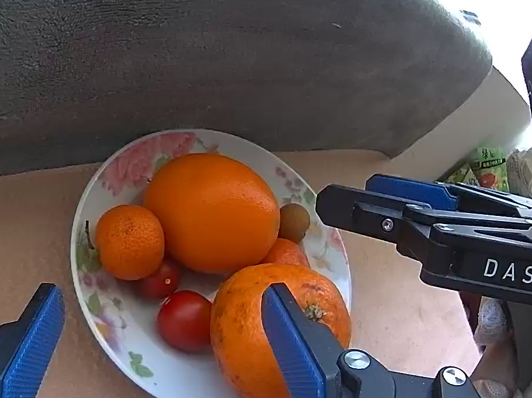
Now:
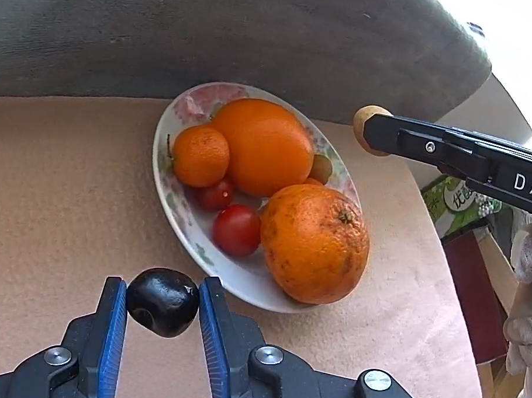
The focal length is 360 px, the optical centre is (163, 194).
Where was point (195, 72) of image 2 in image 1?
[123, 128]
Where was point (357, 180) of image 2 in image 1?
hidden
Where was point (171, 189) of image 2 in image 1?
[97, 287]
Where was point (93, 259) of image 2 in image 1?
hidden
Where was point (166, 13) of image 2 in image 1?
[50, 76]
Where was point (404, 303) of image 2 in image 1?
[406, 352]
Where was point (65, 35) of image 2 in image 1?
out of view
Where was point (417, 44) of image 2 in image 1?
[405, 50]
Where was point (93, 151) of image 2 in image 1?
[13, 240]
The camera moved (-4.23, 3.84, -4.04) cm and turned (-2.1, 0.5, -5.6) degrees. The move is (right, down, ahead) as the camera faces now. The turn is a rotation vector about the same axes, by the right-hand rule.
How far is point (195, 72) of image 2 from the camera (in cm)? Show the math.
Match in image 1: (123, 128)
Lens distortion: too large to triangulate
Depth ≈ 23.7 cm
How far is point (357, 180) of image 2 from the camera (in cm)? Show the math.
Match in image 1: hidden, so can't triangulate
Depth ≈ 32.3 cm
